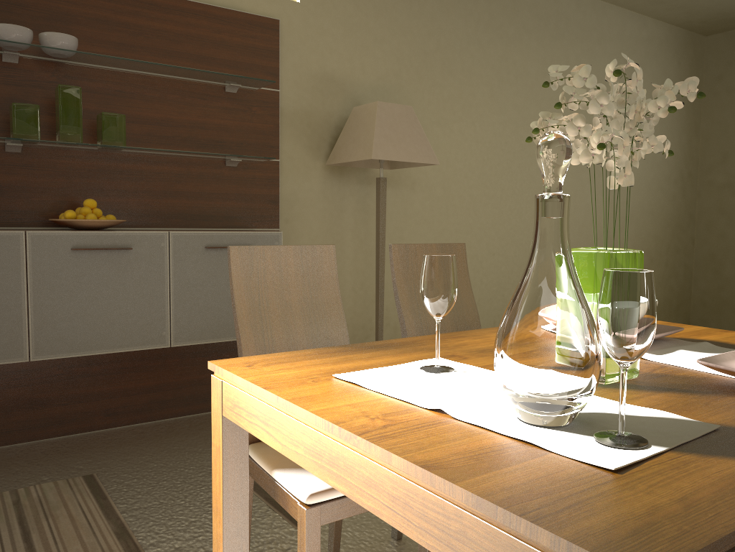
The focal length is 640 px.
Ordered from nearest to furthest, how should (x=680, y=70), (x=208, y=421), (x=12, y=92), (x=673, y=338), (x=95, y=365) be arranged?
(x=673, y=338), (x=12, y=92), (x=95, y=365), (x=208, y=421), (x=680, y=70)

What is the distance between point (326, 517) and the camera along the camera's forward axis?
1.48m

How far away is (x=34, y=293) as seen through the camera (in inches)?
109

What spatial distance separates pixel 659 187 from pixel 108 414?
527 cm

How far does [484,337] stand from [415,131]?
231 centimetres

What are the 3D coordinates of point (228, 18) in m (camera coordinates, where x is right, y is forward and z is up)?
(-0.77, 3.52, 1.42)

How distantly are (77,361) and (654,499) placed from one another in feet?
10.1

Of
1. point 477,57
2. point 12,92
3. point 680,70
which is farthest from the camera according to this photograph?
point 680,70

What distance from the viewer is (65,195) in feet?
10.2

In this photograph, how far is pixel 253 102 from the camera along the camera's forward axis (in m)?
3.64

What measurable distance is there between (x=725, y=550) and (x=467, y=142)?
425cm

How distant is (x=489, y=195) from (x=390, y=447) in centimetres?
417

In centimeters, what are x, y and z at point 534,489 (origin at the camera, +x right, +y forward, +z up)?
(19, 71, -24)

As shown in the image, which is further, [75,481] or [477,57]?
[477,57]

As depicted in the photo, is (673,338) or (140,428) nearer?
(673,338)

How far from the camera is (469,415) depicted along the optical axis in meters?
0.97

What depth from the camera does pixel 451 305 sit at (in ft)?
4.09

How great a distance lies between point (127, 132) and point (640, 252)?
2.78 m

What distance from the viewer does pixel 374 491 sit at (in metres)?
0.87

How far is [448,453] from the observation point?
83cm

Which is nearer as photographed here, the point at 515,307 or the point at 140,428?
the point at 515,307

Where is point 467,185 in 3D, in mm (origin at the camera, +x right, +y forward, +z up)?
(738, 4693, 664)

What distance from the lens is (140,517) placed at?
7.68 feet
